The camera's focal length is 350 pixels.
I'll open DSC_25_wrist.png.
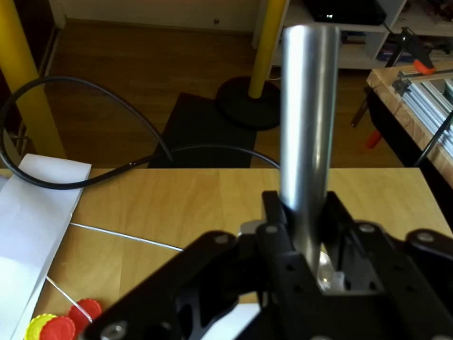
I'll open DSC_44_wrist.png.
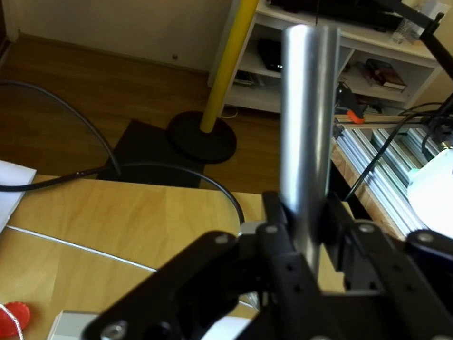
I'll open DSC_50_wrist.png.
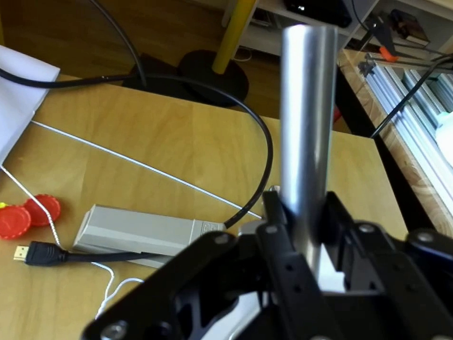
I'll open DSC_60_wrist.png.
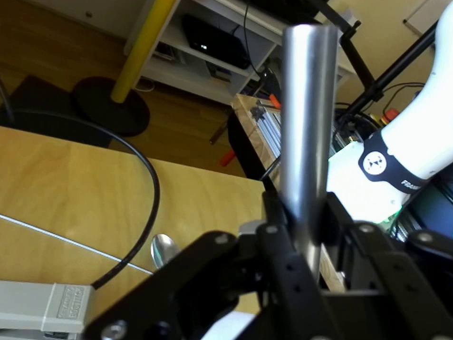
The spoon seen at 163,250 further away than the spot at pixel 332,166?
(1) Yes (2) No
2
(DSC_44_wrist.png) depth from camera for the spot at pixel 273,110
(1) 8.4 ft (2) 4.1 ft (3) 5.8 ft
3
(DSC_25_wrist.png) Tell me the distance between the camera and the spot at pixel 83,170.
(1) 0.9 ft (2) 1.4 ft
2
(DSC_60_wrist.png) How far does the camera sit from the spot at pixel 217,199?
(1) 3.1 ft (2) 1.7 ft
2
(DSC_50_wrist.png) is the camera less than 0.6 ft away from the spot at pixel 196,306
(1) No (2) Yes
2
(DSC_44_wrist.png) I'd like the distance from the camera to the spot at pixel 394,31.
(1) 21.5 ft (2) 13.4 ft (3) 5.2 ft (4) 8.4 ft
3
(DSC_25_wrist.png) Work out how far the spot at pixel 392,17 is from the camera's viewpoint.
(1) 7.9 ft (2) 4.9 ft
2
